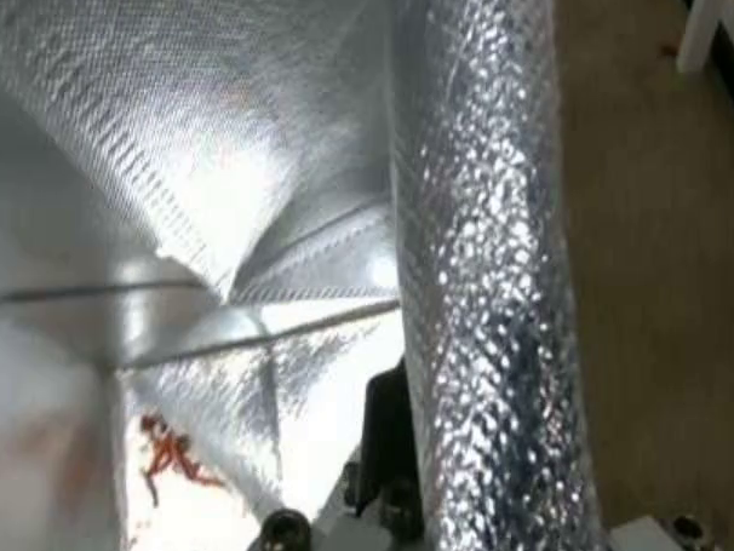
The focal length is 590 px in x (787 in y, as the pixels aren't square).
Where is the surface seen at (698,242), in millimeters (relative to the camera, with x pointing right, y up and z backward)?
(572, 42, -994)

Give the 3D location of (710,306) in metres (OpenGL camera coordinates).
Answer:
(0.563, -0.039, -0.936)

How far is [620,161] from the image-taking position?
3.565ft

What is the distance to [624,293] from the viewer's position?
0.96 metres

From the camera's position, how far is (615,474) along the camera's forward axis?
2.706 feet

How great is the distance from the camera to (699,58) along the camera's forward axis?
1181 millimetres

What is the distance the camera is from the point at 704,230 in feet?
3.29

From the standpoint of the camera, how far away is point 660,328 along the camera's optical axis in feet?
3.03

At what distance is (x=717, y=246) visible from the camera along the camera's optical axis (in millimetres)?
989

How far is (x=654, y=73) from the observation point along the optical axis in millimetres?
1184

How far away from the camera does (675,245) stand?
995 millimetres

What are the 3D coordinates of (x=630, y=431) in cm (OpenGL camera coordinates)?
(39.1, -17.5, -84.7)
